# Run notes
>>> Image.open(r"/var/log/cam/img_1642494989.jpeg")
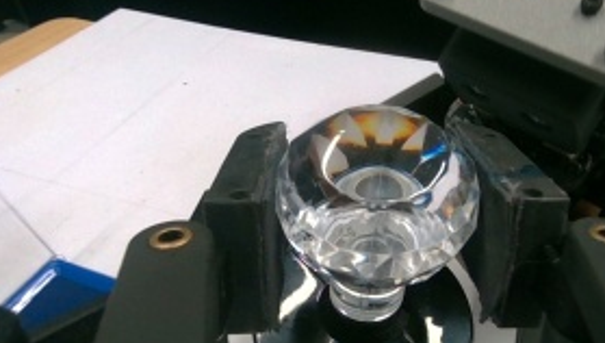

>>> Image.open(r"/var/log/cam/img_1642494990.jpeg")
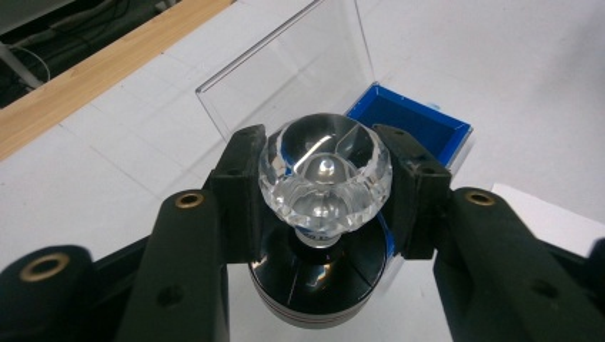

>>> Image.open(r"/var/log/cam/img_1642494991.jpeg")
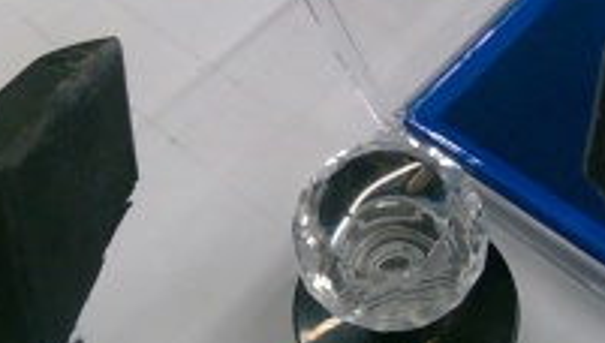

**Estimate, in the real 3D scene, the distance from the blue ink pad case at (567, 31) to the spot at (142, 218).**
5.7 inches

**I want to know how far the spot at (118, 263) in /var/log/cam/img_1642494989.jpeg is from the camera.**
11.3 inches

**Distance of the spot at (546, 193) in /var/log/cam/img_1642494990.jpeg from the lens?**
8.5 inches

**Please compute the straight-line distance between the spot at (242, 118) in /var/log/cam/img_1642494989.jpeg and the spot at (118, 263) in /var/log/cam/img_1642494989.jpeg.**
6.6 inches

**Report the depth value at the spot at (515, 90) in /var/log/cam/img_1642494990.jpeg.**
10.7 inches

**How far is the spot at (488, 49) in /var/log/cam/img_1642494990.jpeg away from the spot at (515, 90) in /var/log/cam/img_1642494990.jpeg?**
2.4 inches

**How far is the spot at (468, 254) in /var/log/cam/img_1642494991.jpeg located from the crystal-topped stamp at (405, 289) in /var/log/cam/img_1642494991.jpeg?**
0.5 inches

